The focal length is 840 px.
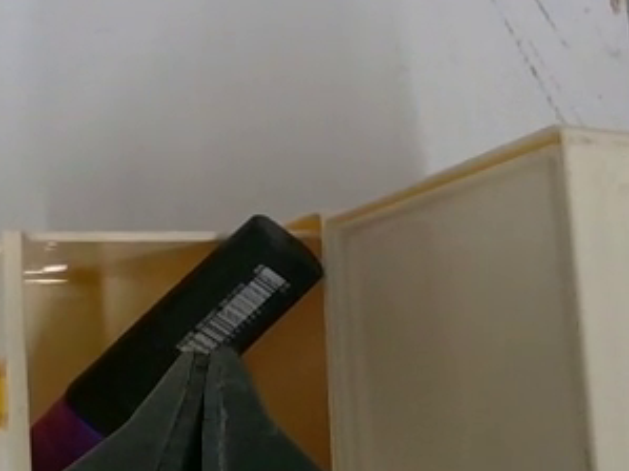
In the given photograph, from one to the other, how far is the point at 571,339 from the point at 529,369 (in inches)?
0.43

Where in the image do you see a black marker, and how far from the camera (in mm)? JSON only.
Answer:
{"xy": [238, 297], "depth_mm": 201}

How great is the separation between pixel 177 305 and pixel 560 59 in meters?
0.37

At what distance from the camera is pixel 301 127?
40.4 centimetres

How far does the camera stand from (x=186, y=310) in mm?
199

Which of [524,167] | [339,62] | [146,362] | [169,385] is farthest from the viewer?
[339,62]

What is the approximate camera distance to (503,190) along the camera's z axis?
0.508 feet

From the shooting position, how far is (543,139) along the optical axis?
5.77 inches

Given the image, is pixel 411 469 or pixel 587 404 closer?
pixel 587 404

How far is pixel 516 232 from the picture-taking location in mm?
151

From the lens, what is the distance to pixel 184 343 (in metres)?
0.20

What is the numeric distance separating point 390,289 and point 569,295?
0.05 m

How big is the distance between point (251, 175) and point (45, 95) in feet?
0.32

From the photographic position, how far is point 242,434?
0.331 ft

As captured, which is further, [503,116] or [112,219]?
[503,116]

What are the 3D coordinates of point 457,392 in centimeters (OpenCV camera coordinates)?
(2.8, 3.1, 16.4)

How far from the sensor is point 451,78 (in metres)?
0.46

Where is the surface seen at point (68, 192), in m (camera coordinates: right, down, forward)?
(-0.103, -0.018, 0.341)
